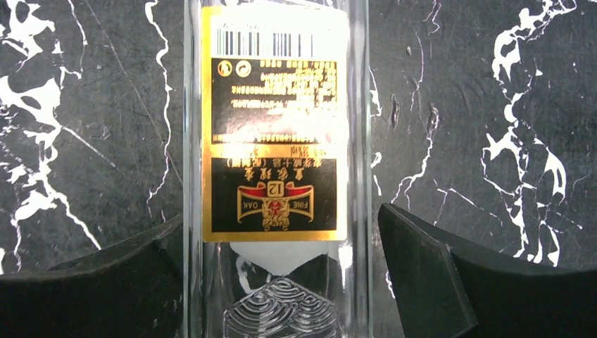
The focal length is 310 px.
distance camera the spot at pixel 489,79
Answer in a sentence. From the viewpoint of this photo, the spot at pixel 489,79 is 168 millimeters away.
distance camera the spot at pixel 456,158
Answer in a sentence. From the viewpoint of this photo, the spot at pixel 456,158 is 168 millimeters away.
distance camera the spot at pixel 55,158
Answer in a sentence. From the viewpoint of this photo, the spot at pixel 55,158 is 148 millimeters away.
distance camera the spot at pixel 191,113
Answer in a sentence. From the viewpoint of this photo, the spot at pixel 191,113 is 154 millimeters away.
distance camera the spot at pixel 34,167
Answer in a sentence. From the viewpoint of this photo, the spot at pixel 34,167 is 148 millimeters away.
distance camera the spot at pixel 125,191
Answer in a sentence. From the viewpoint of this photo, the spot at pixel 125,191 is 152 millimeters away.
